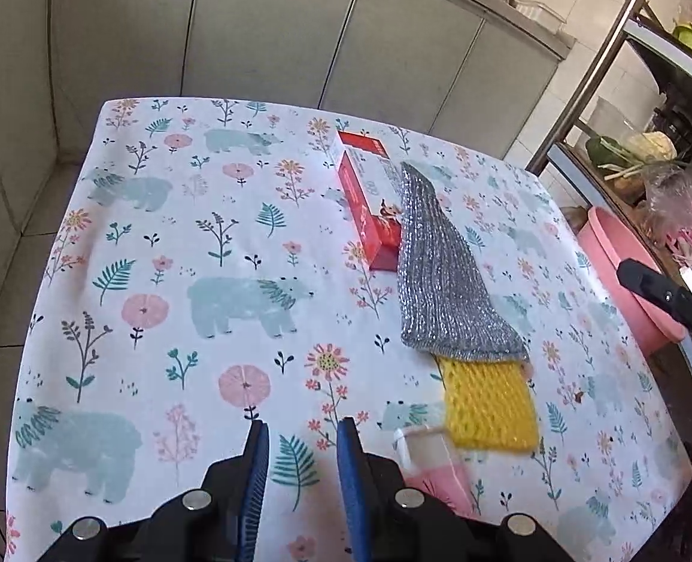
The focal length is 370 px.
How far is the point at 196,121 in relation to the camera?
282mm

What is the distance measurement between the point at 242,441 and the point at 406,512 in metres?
0.091

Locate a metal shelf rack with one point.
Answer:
(607, 52)

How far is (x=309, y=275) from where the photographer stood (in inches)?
8.33

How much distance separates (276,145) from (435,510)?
0.955ft

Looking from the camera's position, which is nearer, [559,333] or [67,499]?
[67,499]

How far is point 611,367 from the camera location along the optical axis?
27.2 centimetres

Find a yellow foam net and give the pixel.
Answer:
(490, 404)

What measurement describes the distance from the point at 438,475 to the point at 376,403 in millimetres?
47

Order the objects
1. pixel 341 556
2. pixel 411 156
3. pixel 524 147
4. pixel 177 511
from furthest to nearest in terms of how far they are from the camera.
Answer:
pixel 524 147, pixel 411 156, pixel 341 556, pixel 177 511

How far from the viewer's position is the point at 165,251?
0.187 metres

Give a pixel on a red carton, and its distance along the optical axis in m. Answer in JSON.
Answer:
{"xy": [364, 195], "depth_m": 0.242}

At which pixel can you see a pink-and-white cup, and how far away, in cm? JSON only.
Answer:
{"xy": [434, 464], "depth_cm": 15.0}

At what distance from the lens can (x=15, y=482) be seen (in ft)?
0.265

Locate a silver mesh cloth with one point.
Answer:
[445,273]

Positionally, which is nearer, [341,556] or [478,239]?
[341,556]

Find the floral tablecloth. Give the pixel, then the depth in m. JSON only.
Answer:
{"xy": [200, 266], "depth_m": 0.189}

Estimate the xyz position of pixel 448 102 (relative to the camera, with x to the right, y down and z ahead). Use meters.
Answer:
(0.349, -0.603, 1.097)

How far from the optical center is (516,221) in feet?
1.209

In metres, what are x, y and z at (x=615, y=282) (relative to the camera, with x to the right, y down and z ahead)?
(0.319, -0.013, 0.352)

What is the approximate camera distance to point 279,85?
92.9cm

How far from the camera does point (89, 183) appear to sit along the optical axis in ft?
0.645

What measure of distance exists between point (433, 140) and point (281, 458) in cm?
37.7
